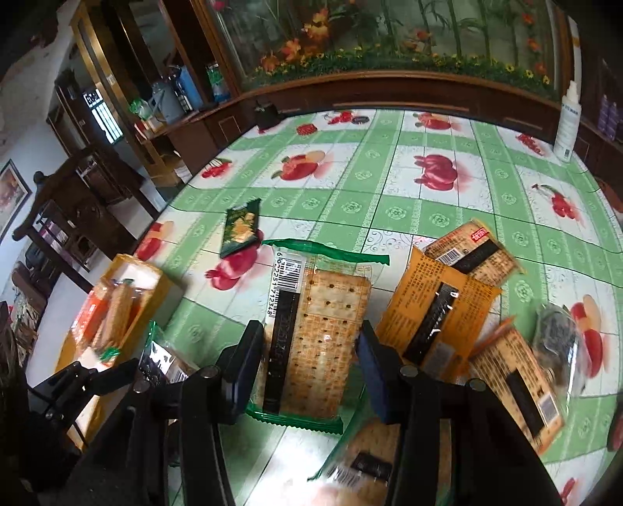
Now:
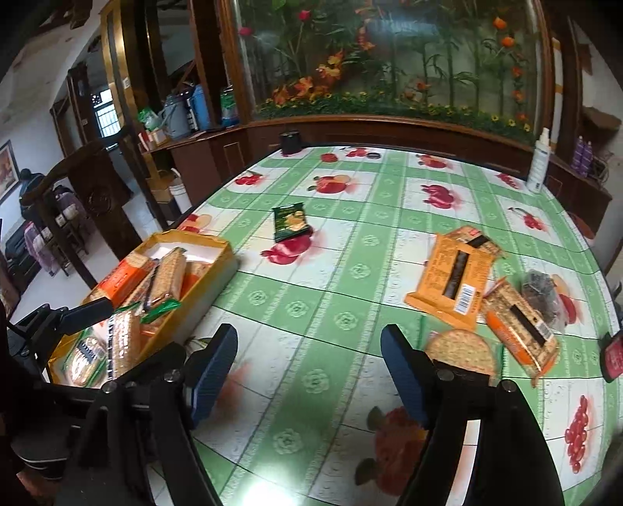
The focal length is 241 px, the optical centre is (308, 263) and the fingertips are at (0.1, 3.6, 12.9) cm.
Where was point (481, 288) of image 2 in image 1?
[467, 348]
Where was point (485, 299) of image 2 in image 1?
[472, 361]
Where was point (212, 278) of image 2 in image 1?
[150, 315]
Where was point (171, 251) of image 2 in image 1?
[120, 284]
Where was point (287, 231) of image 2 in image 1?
[232, 243]
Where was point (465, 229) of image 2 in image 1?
[465, 230]
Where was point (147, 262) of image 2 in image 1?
[108, 292]
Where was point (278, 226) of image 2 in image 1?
[225, 237]
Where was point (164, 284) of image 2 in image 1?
[108, 329]
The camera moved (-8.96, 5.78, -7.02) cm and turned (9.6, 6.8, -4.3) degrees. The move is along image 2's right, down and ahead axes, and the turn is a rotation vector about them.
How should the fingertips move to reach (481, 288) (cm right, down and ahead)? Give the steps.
Match in image 1: (467, 348)
Lens distortion: too large to triangulate
Depth by eye ~ 19.1 cm
Right of the camera ~ 17.0 cm
Down from the camera ~ 2.5 cm
From the fingertips = (right, down, depth) - fingertips = (17.0, 2.5, 19.1) - (0.1, 3.6, 12.9) = (16.9, -1.1, 6.2) cm
If I closed now, would that point be between the fingertips? no
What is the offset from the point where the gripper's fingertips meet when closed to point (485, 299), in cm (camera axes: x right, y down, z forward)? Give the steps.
Match in image 1: (472, 361)
Lens distortion: too large to triangulate
Depth by eye ~ 19.1 cm
Right of the camera ~ 17.7 cm
Down from the camera ~ 3.6 cm
From the fingertips = (right, down, depth) - fingertips = (17.7, 3.6, 19.1) - (0.1, 3.6, 12.9) = (17.6, 0.0, 6.2) cm
If I closed now, would that point be between the fingertips? no
